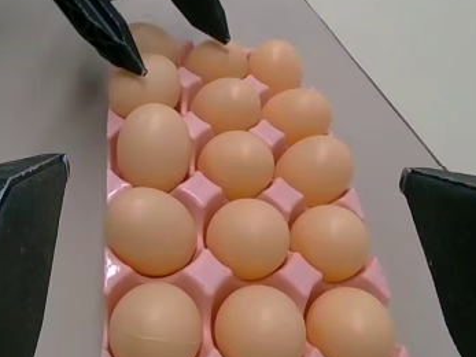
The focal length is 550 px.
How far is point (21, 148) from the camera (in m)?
0.316
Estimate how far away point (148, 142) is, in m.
0.275
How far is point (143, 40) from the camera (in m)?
0.344
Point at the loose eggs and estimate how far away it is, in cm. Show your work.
Pixel: (236, 228)
Opposite edges: (221, 208), (279, 266)
Apparent size = sqrt((279 - 221)^2 + (266 - 208)^2) = 82 px
Actual size: about 3.9 cm
Depth = focal length * actual size / apparent size = 550 * 3.9 / 82 = 26.2 cm
